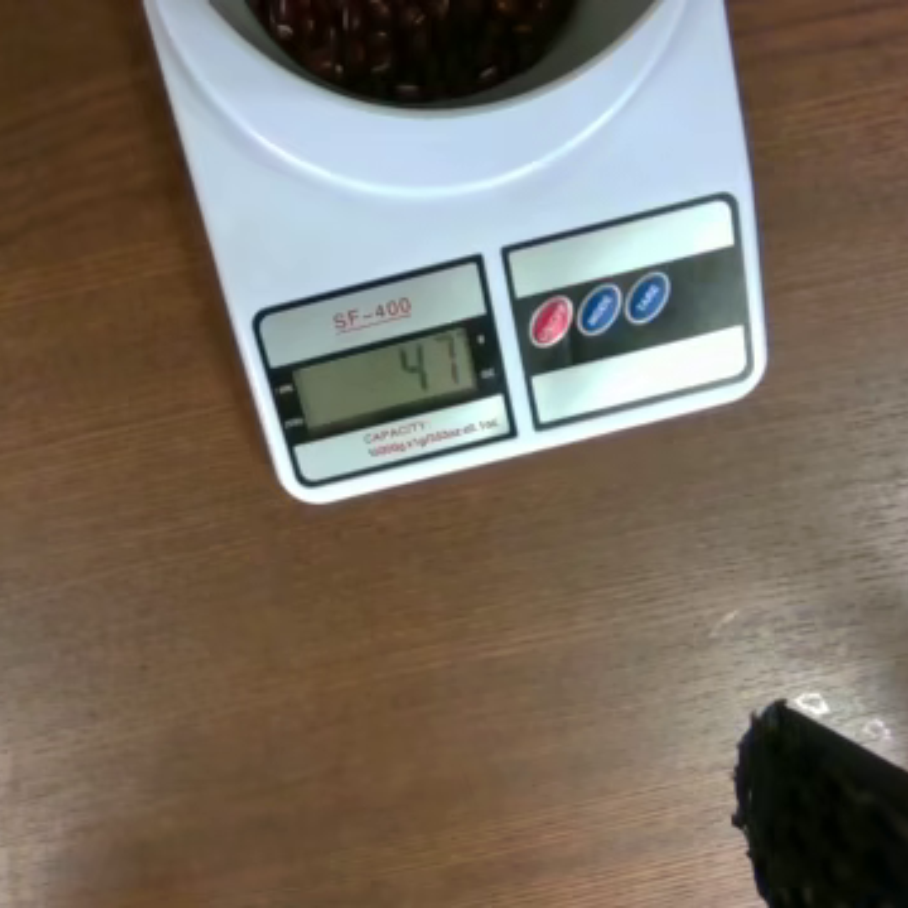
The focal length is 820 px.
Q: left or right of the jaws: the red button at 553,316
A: right
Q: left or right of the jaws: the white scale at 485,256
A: right
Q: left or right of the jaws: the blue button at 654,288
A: right
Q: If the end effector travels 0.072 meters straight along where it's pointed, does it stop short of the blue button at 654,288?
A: yes
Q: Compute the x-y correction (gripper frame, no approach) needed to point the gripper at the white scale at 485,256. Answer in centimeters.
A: 3.3 right; 2.0 up
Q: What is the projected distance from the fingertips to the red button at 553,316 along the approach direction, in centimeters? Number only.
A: 16.2
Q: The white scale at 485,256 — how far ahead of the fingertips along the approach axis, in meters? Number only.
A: 0.164
